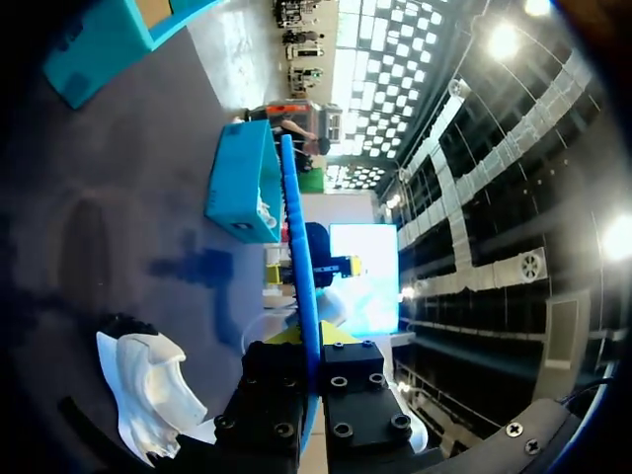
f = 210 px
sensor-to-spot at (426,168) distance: 17.9 ft.
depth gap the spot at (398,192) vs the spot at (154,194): 20.9 ft.
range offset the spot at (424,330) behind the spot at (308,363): 16.2 ft.
